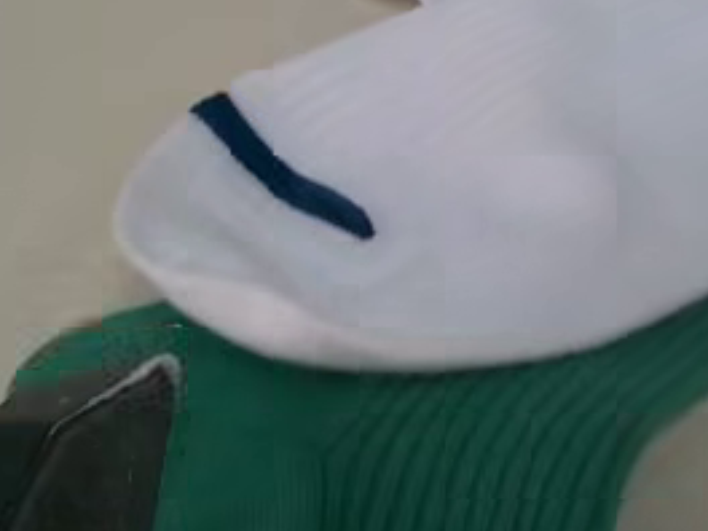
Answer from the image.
The distance between the camera and the white socks seen at 661,124 comes out to 0.200 m.
distance from the point at 406,341 to the white socks seen at 661,124 is roughly 0.070 m
In camera coordinates, the point at 65,508 has a depth of 0.075 m.
From the viewpoint of this photo, the point at 406,341 is 0.172 m away.
From the lens, the point at 159,199 is about 0.191 m away.
The camera sees the point at 379,164 at a depth of 0.200 m.
The distance from the camera to the point at 644,245 is 0.184 m.
Measured from the camera, the point at 323,170 is 0.199 m away.
